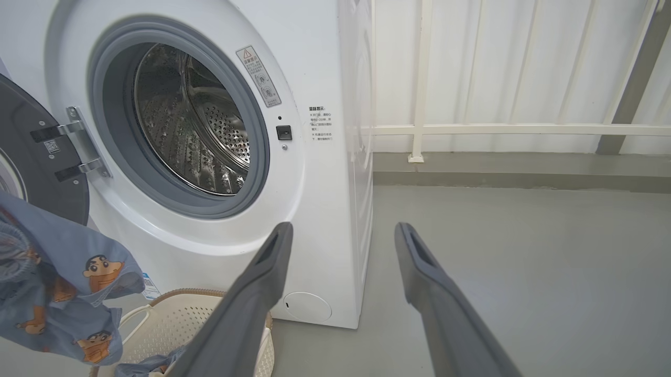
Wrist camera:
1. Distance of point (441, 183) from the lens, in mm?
approximately 1139 millimeters
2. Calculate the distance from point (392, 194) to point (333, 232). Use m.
approximately 0.733 meters
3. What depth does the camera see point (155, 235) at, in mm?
approximately 527 millimeters
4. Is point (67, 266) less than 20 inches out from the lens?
yep
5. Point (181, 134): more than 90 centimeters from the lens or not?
nope
